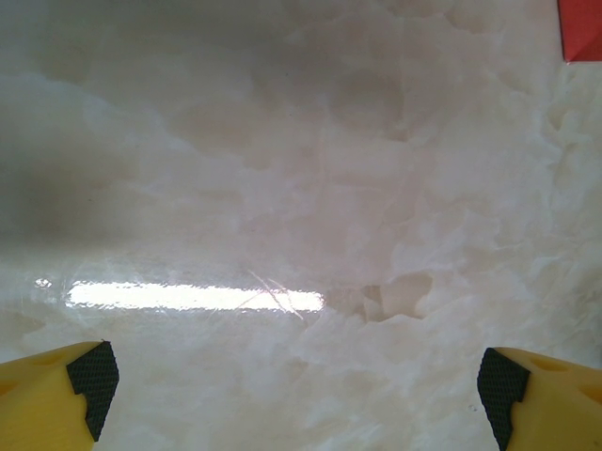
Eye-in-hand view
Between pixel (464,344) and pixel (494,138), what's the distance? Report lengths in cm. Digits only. 11.8
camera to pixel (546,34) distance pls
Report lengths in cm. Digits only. 14.8
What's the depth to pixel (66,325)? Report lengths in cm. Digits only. 12.3
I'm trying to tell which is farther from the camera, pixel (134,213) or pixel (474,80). pixel (474,80)
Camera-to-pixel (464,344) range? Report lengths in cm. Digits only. 21.1
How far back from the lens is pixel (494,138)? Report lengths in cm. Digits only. 15.9
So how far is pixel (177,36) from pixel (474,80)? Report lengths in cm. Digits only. 11.1
